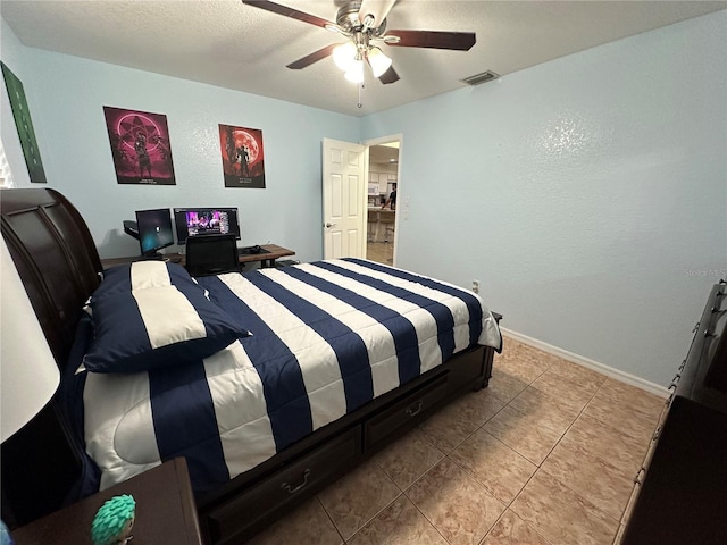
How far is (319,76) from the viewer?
276 centimetres

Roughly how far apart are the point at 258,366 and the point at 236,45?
2438 mm

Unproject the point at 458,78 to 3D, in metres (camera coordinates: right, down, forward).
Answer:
(0.90, -1.84, 2.74)

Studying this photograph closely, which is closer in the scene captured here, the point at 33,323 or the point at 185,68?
the point at 33,323

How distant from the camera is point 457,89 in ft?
9.86

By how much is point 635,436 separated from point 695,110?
2.05 meters

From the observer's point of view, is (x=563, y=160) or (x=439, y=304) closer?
(x=439, y=304)

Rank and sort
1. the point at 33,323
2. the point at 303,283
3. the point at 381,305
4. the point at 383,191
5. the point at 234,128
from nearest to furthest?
the point at 33,323, the point at 381,305, the point at 303,283, the point at 234,128, the point at 383,191

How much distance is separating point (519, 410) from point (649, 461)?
51.8 inches

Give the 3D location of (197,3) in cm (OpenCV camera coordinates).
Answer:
(-100, -161, 172)

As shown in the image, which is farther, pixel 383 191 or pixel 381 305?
pixel 383 191

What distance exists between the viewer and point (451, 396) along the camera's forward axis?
1.86 meters

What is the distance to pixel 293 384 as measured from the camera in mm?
1136

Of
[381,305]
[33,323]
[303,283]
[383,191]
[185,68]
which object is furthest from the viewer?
[383,191]

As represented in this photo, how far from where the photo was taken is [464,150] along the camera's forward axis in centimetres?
307

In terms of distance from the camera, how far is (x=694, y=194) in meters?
1.86

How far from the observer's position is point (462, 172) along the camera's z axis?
10.2 feet

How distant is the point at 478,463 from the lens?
155 cm

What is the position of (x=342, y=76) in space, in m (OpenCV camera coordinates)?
(-0.20, -1.88, 2.77)

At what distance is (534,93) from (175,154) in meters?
3.49

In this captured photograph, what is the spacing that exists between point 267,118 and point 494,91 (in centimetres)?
252

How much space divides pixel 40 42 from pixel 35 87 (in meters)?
0.35

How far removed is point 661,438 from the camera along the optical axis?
70 centimetres
